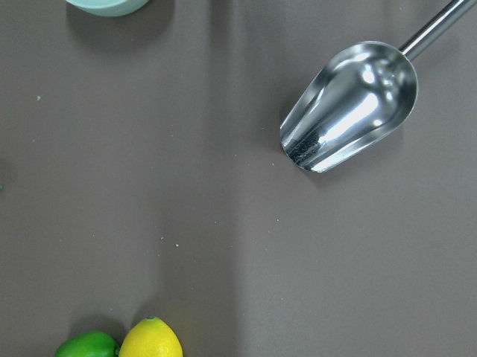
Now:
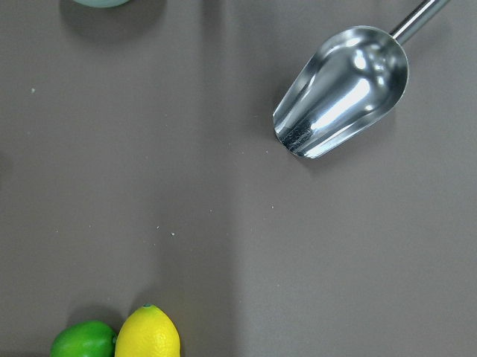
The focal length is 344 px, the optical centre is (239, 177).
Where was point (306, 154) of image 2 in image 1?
[313, 168]
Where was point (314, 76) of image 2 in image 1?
[322, 89]
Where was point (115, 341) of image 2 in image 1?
[117, 352]
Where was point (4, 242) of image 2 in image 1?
[7, 250]
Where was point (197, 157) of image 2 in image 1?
[202, 168]
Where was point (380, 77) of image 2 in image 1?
[388, 92]
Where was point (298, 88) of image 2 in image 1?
[306, 101]
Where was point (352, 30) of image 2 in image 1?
[361, 45]
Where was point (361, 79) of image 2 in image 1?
[369, 94]
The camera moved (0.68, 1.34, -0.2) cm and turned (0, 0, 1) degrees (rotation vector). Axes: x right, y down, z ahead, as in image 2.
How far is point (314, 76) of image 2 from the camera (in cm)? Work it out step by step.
In image 1: (322, 89)
Lens distortion: small
Without the rotation = (322, 89) rotated by (0, 0, -1) degrees = (320, 88)
Disparity in y = 88 - 76 = 12 px
Pixels from centre = 88 - 177 = -89 px
Depth = (focal length · move down - pixels from centre · move ahead) / disparity = (344 · 1.34 - (-89) · (-0.2)) / 12 = (460.96 - 17.8) / 12 = 443.16 / 12 = 36.9 cm
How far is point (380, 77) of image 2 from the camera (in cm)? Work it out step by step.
In image 1: (388, 92)
Lens distortion: small
Without the rotation = (388, 92) rotated by (0, 0, -1) degrees = (386, 89)
Disparity in y = 89 - 77 = 12 px
Pixels from centre = 89 - 177 = -88 px
Depth = (focal length · move down - pixels from centre · move ahead) / disparity = (344 · 1.34 - (-88) · (-0.2)) / 12 = (460.96 - 17.6) / 12 = 443.36 / 12 = 36.9 cm
